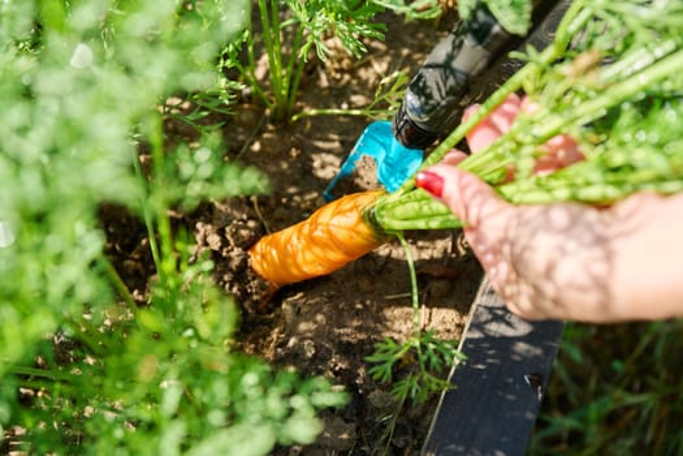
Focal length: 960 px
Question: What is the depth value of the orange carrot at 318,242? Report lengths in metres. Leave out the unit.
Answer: 0.610

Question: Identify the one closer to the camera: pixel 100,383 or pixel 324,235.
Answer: pixel 100,383

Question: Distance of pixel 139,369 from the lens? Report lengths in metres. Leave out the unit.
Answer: 0.500

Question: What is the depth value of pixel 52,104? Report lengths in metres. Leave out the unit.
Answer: 0.464

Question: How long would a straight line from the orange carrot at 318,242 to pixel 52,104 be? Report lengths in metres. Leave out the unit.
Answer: 0.204

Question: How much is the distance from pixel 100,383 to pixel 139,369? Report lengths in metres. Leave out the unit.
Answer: 0.027

